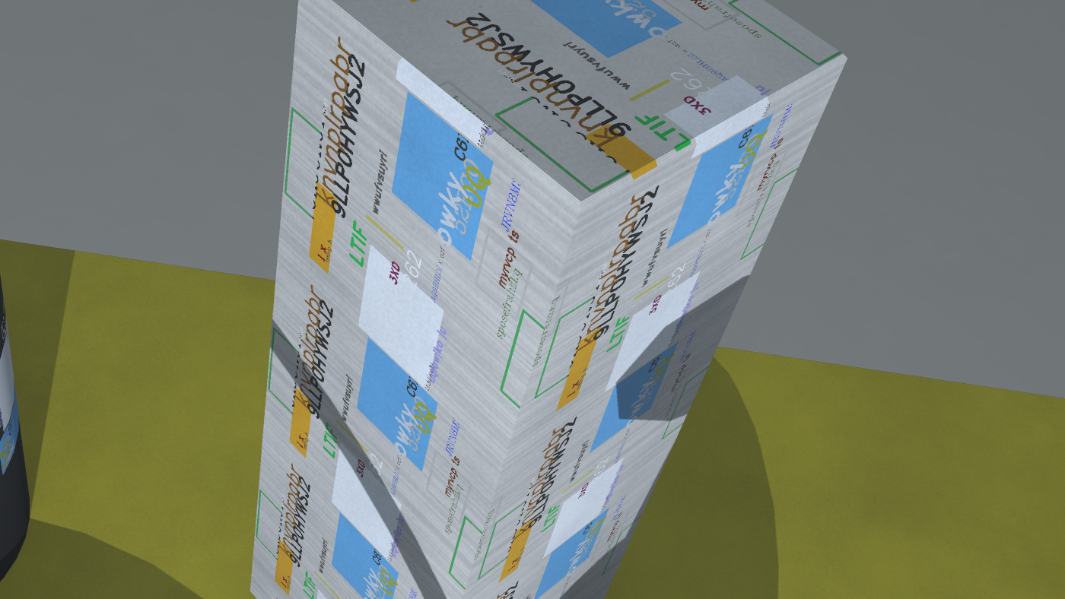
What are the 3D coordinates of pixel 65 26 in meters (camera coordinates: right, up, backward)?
(-0.562, 0.328, -1.590)

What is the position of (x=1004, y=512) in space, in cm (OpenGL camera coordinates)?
(15.8, -7.1, -44.3)

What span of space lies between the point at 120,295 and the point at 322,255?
0.196 meters

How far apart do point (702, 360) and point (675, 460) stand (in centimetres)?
13.7

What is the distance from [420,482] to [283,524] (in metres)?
0.074

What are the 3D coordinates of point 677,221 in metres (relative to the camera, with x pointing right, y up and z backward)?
(0.025, 0.014, -0.233)

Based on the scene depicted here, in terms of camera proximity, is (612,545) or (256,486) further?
(256,486)

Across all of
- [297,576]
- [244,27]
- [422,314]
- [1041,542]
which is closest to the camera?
[422,314]

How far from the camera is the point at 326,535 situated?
316 mm

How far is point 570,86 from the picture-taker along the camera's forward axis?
0.721ft

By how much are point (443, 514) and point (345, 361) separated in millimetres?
37

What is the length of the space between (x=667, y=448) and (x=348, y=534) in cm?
8.0

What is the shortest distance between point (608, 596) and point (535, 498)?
0.418 ft

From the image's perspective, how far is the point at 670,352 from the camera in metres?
0.278

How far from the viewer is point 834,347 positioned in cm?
147.2

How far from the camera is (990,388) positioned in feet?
1.584

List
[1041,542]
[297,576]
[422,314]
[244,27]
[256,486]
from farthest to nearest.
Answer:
[244,27] > [1041,542] > [256,486] > [297,576] > [422,314]

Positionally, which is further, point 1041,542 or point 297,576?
point 1041,542

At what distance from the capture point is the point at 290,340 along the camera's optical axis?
286mm

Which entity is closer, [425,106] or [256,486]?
[425,106]

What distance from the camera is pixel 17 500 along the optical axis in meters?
0.352

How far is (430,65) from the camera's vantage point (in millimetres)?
216

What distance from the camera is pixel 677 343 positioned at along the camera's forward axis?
0.911 feet
